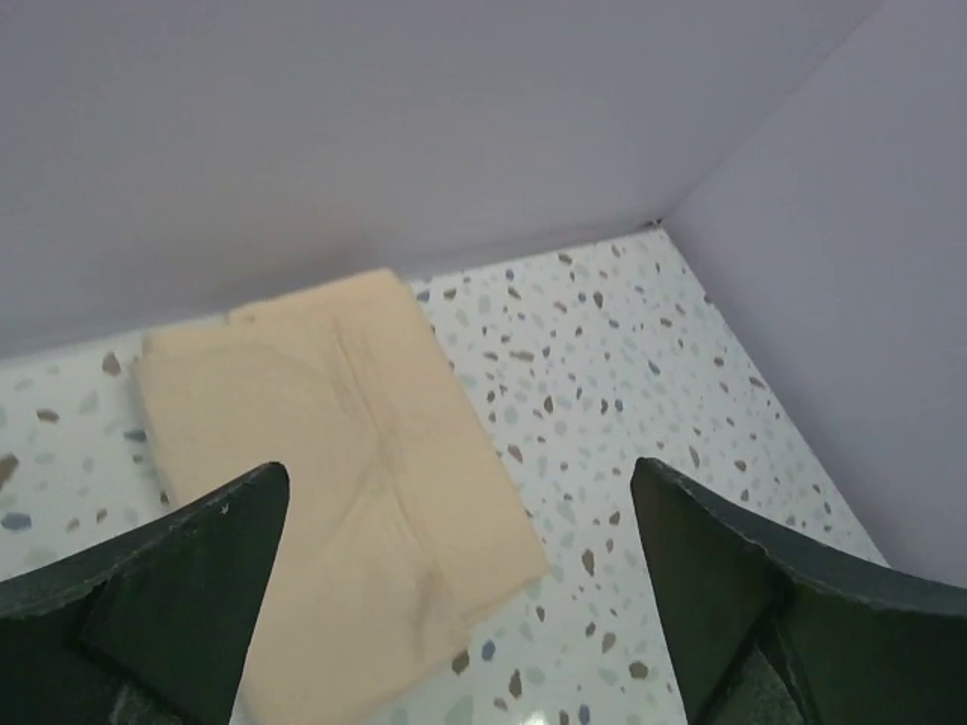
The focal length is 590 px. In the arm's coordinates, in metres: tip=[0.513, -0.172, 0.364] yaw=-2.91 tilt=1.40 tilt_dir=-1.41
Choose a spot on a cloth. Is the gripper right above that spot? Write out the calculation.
Cloth: at (327, 381)
Spot straight below the gripper: (281, 625)
Gap right in the image ≈ 0.004 m
Gap up in the image ≈ 0.191 m
Image right, in the arm's axes = (cos(yaw), sin(yaw)) = (cos(-2.91), sin(-2.91)) = (-0.973, -0.230)
Image up, in the arm's axes = (-sin(yaw), cos(yaw)) = (0.230, -0.973)
Move = gap right × image right + gap up × image up = 0.004 × (-0.973, -0.230) + 0.191 × (0.230, -0.973) = (0.040, -0.187) m
Target = tip + move = (0.513, -0.172) + (0.040, -0.187) = (0.553, -0.359) m
Distance to move = √(0.040² + (-0.187)²) = 0.191 m
Lined up (within 0.02 m)? 0.191 ≥ 0.02, so no
